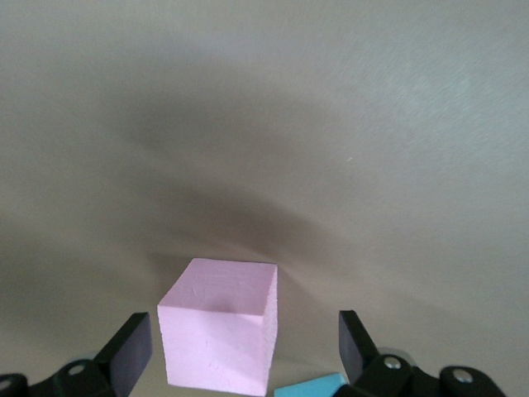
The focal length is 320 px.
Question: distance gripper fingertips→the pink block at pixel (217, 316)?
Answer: 1.6 centimetres.

